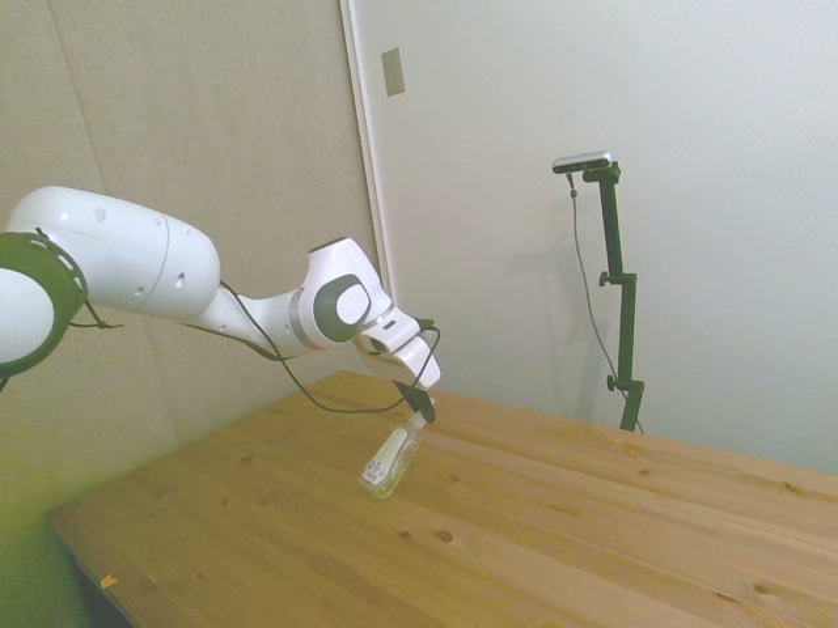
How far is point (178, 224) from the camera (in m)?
0.534
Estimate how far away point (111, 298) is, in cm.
49.2
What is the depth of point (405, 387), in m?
0.876
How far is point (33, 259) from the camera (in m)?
0.385
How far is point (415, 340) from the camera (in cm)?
77.5
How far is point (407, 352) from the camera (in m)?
0.764
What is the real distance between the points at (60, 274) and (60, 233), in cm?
5.9
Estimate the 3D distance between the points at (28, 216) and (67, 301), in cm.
10.3
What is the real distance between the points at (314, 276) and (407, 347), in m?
0.171
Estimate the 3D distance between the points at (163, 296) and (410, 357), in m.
0.356
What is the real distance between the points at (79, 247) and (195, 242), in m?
0.111
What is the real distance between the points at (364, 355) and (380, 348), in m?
0.143
